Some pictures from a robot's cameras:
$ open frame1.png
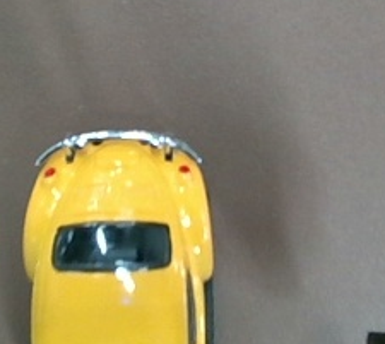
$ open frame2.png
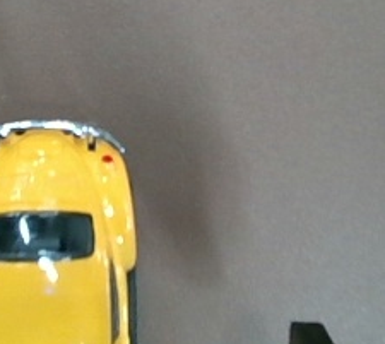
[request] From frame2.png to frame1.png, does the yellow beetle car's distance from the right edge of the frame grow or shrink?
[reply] shrink
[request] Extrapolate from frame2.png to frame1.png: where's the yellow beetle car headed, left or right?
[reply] right
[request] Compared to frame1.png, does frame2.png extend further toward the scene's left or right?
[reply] right
